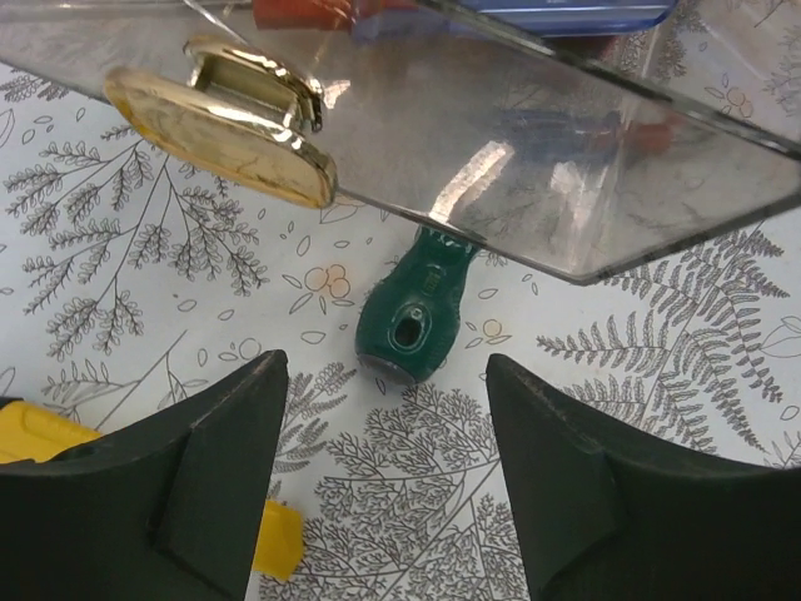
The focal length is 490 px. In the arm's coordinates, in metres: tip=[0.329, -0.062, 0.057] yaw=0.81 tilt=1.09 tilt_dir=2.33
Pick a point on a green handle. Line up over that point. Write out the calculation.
Green handle: at (413, 314)
Going straight down, the gripper lands at: (384, 366)
Gap right in the image ≈ 0.010 m
Gap up in the image ≈ 0.017 m
Image right, in the arm's axes = (cos(yaw), sin(yaw)) = (cos(0.81), sin(0.81)) = (0.689, 0.724)
Image up, in the arm's axes = (-sin(yaw), cos(yaw)) = (-0.724, 0.689)
Move = gap right · image right + gap up · image up = 0.010 · (0.689, 0.724) + 0.017 · (-0.724, 0.689) = (-0.005, 0.019) m
New position = tip + move = (0.329, -0.062) + (-0.005, 0.019) = (0.324, -0.043) m
Distance to move = √((-0.005)² + 0.019²) = 0.01965 m
Lined up before moving (within 0.02 m)? 0.01965 < 0.02, so yes
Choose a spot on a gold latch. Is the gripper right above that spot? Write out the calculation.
Gold latch: at (238, 118)
Going straight down, the gripper lands at: (384, 366)
Gap right in the image ≈ -0.028 m
Gap up in the image ≈ 0.028 m
Image right, in the arm's axes = (cos(yaw), sin(yaw)) = (cos(0.81), sin(0.81)) = (0.689, 0.724)
Image up, in the arm's axes = (-sin(yaw), cos(yaw)) = (-0.724, 0.689)
Move = gap right · image right + gap up · image up = -0.028 · (0.689, 0.724) + 0.028 · (-0.724, 0.689) = (-0.040, -0.001) m
New position = tip + move = (0.329, -0.062) + (-0.040, -0.001) = (0.289, -0.063) m
Distance to move = √((-0.040)² + (-0.001)²) = 0.040 m
Lined up (within 0.02 m)? 0.040 ≥ 0.02, so no
